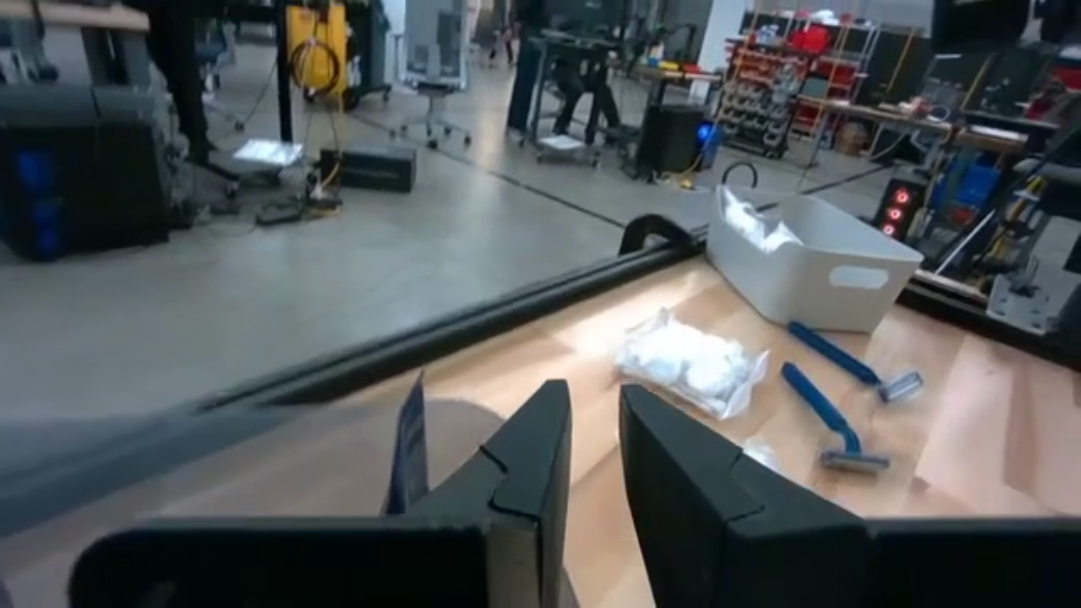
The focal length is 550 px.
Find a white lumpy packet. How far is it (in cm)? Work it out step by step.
Pixel: (686, 358)
Endpoints: (631, 333), (751, 388)
Apparent size = sqrt((751 - 631)^2 + (388 - 333)^2) = 132 px
True size: about 9.5 cm
Depth = focal length * true size / apparent size = 550 * 9.5 / 132 = 39.6 cm
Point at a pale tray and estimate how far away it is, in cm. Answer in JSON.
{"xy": [811, 254], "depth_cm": 46.9}
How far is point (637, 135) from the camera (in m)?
4.76
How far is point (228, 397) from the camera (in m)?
0.29
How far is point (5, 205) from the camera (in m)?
1.84
